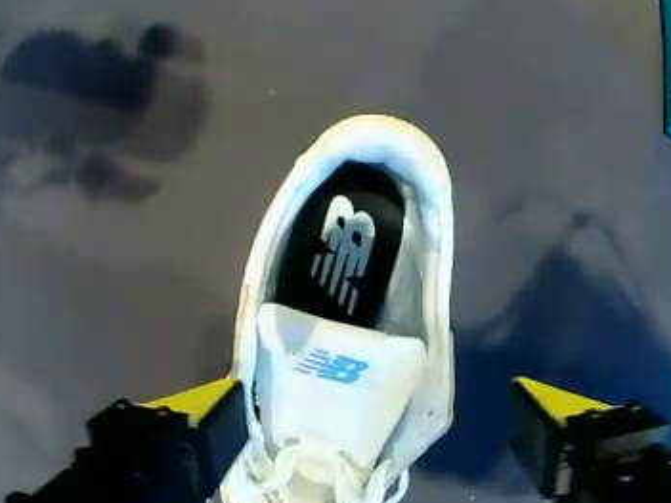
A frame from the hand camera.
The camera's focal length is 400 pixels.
Prompt: What's the z-distance of the tongue at (325, 370) from the camera?
Response: Depth: 14.2 centimetres.

Prompt: What's the z-distance of point (484, 220) from the camera?
Response: Depth: 25.5 centimetres.

Prompt: What's the z-distance of point (574, 295) from the camera?
Response: Depth: 25.5 centimetres.

